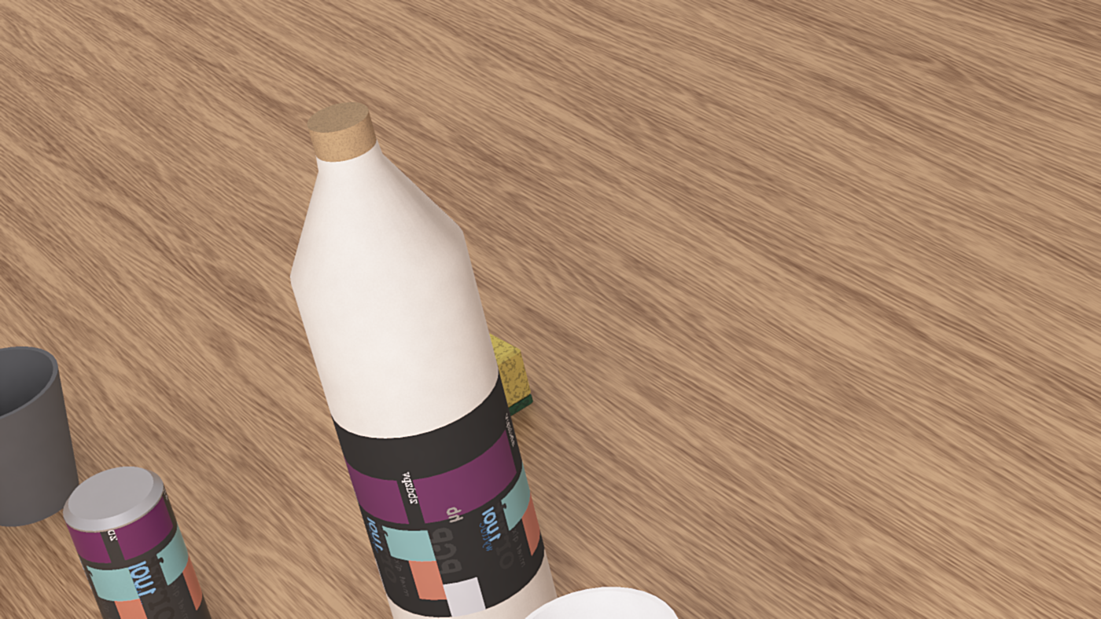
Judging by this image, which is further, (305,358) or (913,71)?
(913,71)

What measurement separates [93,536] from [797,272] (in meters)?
0.525

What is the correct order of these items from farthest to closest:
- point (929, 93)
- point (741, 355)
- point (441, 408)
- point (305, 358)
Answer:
point (929, 93) → point (305, 358) → point (741, 355) → point (441, 408)

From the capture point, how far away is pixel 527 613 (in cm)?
123.1

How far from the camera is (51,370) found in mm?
1445

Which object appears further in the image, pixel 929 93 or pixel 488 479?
pixel 929 93

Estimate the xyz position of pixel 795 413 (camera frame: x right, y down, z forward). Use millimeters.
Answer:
(144, 61, 1378)

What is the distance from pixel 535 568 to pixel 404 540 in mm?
77

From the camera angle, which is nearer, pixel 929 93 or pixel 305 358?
pixel 305 358

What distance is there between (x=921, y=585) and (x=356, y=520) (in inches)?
13.52

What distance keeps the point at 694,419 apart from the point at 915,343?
0.468 feet

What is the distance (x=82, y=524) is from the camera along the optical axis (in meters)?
1.190

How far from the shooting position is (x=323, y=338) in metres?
1.141

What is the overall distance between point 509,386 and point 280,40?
669 mm

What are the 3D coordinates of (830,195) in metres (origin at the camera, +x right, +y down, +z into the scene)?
(0.189, -0.077, 1.587)

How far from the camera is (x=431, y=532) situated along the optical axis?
118.7 cm

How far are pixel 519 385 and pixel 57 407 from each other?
0.280 m

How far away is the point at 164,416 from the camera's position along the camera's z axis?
4.985 ft

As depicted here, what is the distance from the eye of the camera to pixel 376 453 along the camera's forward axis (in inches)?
45.94

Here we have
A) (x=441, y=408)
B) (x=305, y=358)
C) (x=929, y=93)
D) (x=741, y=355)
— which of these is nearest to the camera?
(x=441, y=408)

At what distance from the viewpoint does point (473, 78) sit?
6.100 ft

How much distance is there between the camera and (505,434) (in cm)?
119.2

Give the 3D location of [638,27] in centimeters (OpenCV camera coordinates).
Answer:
(7.1, -22.6, 187.7)
